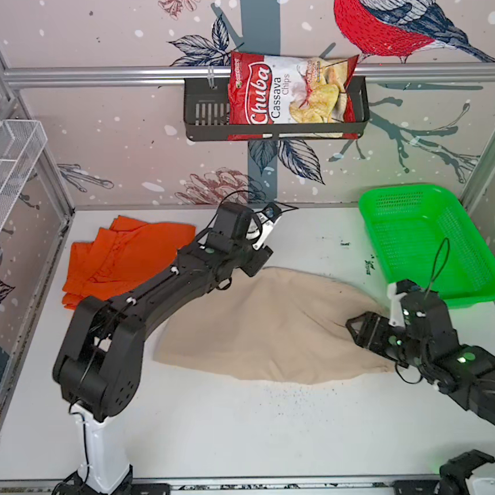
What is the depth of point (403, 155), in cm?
115.5
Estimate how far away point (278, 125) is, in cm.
90.6
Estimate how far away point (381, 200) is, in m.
1.15
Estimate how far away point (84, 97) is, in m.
1.01
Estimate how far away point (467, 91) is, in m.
1.00
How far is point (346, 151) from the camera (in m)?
1.14
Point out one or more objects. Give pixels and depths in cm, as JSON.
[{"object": "red cassava chips bag", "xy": [266, 88], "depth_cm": 88.9}]
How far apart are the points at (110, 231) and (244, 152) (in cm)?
42.7
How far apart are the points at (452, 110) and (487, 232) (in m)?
0.37
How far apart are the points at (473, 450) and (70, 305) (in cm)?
88.6
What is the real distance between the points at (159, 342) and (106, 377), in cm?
46.9
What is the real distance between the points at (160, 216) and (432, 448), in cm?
86.1
